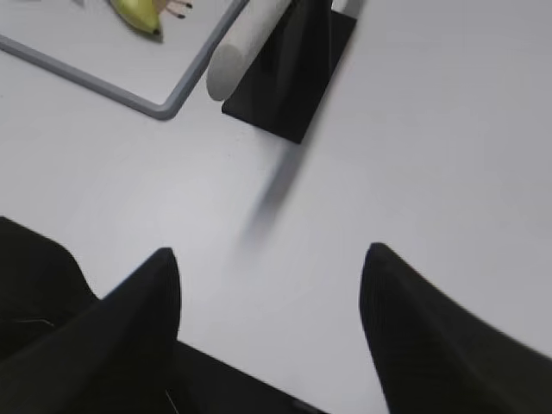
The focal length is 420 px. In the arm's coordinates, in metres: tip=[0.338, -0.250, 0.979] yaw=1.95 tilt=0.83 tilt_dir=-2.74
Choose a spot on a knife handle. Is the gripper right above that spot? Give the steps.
Knife handle: pixel (246, 39)
Going straight down, the gripper lands at: (275, 336)
Offset right in the picture ≈ -0.013 m
Offset up in the picture ≈ 0.137 m
Picture right, in the arm's axes = (cos(yaw), sin(yaw)) = (cos(1.95), sin(1.95)) = (-0.370, 0.929)
Picture up, in the arm's axes = (-sin(yaw), cos(yaw)) = (-0.929, -0.370)
Move = offset right * picture right + offset up * picture up = -0.013 * (-0.370, 0.929) + 0.137 * (-0.929, -0.370) = (-0.122, -0.063) m
Target = tip + move = (0.338, -0.250) + (-0.122, -0.063) = (0.216, -0.313) m
Distance to move = sqrt((-0.122)^2 + (-0.063)^2) = 0.137 m
Lined up (within 0.02 m)? 0.137 >= 0.02, so no
